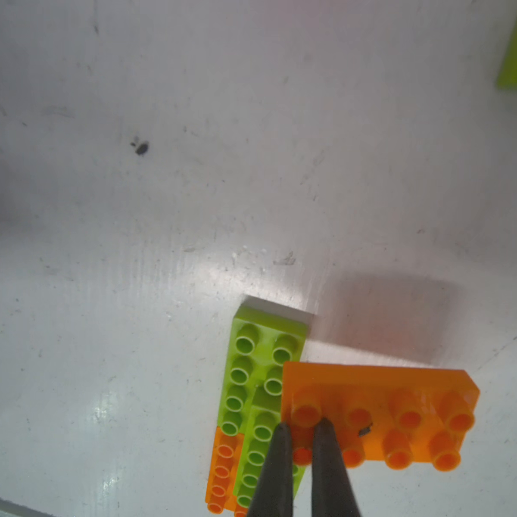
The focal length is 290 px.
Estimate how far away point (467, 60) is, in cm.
8.8
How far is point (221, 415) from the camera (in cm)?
14.1
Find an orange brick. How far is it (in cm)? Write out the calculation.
Position in the image: (409, 408)
Endpoints: (282, 412), (474, 422)
Span in the image = sqrt((474 - 282)**2 + (422 - 412)**2) = 192 px
Actual span ~ 6.3 cm
Distance from the camera = focal length * actual span / span in the image = 290 * 6.3 / 192 = 9.5 cm
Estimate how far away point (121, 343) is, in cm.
14.8
